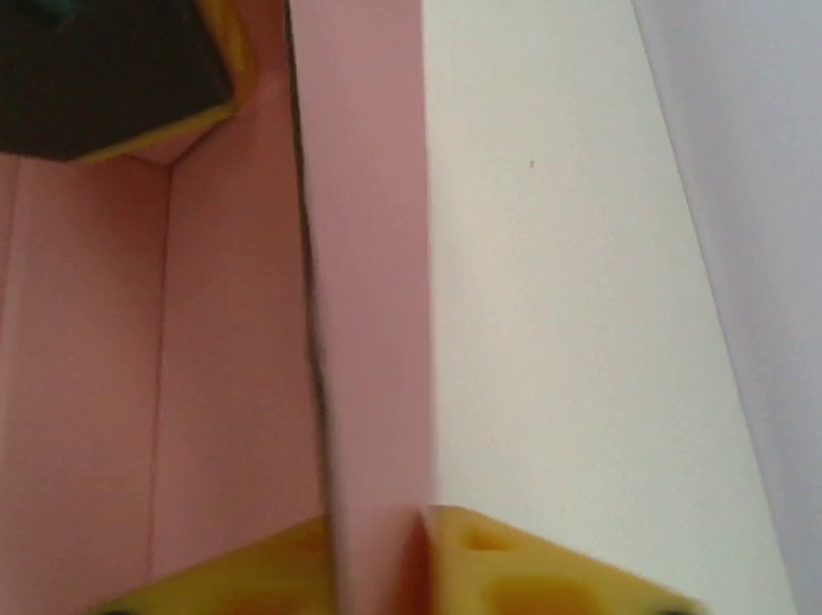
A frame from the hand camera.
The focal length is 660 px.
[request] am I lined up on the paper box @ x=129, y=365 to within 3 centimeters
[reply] no
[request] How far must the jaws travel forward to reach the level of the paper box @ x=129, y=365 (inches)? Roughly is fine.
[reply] 3 inches
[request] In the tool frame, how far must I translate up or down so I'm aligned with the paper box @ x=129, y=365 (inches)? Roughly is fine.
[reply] 1 inch down
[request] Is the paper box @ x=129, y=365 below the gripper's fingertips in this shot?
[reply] no
